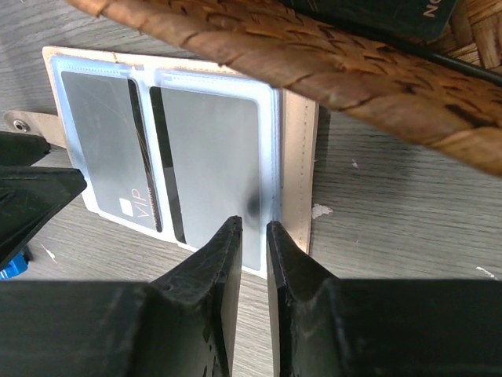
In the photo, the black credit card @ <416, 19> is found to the right of the gripper.
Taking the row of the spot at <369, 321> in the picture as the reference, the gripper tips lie above it.
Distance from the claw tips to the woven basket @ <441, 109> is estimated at 11.6 cm.
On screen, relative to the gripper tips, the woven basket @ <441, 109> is higher.
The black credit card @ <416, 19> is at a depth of 8.4 cm.
